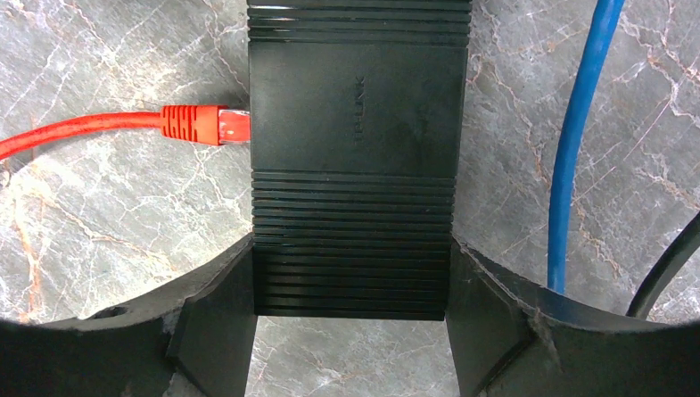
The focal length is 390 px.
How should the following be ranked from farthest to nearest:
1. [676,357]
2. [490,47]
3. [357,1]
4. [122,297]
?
[122,297] > [490,47] > [357,1] > [676,357]

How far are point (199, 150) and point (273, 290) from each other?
61 mm

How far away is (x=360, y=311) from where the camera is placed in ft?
0.43

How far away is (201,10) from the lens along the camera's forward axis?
0.444ft

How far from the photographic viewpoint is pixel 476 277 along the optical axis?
101 mm

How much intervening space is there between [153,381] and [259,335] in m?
0.11

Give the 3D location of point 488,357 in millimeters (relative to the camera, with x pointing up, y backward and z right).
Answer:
(-39, -93, 34)

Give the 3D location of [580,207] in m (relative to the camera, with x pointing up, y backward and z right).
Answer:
(-0.004, -0.149, 0.091)

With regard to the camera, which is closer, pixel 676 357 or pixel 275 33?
pixel 676 357

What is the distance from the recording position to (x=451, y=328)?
12.6 cm

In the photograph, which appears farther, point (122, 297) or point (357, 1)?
point (122, 297)

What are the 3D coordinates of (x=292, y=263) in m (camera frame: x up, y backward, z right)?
(-0.021, -0.127, -0.019)

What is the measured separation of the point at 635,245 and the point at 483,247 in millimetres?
61

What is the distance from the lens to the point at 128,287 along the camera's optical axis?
0.528ft

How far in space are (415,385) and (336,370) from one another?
35mm

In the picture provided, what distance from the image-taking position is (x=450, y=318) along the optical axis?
126mm

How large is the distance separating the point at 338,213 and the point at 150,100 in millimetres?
84

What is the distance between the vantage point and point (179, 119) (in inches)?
5.10

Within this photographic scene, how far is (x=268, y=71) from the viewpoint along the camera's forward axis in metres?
0.11

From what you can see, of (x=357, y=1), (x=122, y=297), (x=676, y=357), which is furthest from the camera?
(x=122, y=297)

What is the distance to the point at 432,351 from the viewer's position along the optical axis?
6.51 inches

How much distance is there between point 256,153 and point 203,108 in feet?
0.09

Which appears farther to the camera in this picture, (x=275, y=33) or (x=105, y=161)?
(x=105, y=161)
